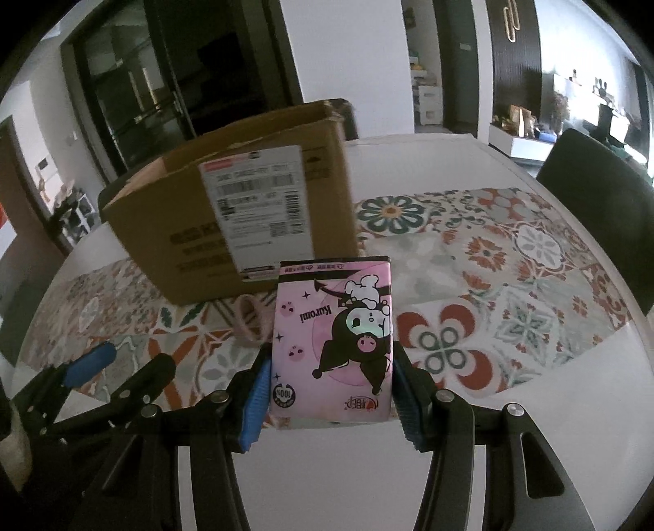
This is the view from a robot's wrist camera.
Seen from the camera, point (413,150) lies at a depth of 0.456 meters.
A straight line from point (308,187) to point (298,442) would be 0.188 meters long.
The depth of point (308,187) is 0.174 meters.
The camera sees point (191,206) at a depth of 0.173 meters.
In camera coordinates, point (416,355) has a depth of 0.189 meters.
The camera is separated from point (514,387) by 0.149 meters.
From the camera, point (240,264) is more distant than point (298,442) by 0.067 meters.
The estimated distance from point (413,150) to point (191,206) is 0.455 meters.
